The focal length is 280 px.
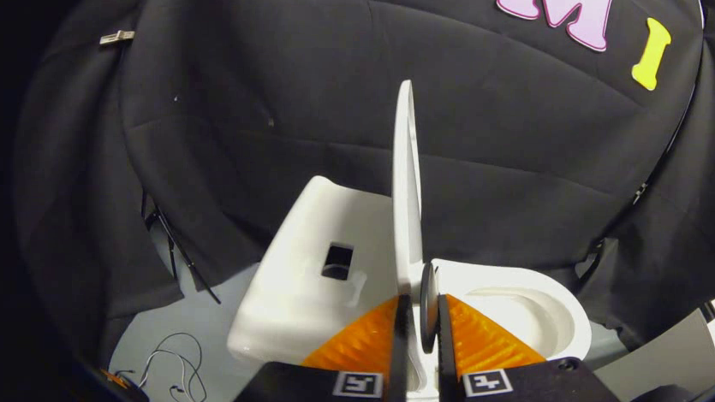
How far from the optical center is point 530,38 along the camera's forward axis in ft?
1.40

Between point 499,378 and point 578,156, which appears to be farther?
point 578,156

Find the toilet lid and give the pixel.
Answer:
(406, 186)

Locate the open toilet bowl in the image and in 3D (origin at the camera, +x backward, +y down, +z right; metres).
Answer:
(543, 306), at (-0.536, 0.328, 0.449)

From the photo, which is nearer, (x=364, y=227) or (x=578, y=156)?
(x=364, y=227)

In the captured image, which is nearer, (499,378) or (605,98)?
(499,378)

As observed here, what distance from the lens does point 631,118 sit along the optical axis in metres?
0.49

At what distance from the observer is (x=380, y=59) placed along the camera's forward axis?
523 mm

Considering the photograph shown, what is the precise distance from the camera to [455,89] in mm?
550

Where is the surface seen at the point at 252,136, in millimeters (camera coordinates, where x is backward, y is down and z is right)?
(-700, -192, -298)

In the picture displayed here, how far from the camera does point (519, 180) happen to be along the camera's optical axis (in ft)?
2.32

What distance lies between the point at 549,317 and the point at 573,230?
0.55 metres

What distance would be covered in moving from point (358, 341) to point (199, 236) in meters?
1.07

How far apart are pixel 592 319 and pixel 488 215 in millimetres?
994

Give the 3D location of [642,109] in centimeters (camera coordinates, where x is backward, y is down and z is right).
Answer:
(-45.9, -32.6, 88.1)

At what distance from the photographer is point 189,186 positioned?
0.83 m

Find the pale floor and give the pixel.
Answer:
(140, 340)

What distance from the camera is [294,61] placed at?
0.54m

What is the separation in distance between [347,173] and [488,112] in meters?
0.41

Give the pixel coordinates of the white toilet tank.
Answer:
[302,272]

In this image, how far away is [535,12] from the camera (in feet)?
1.22
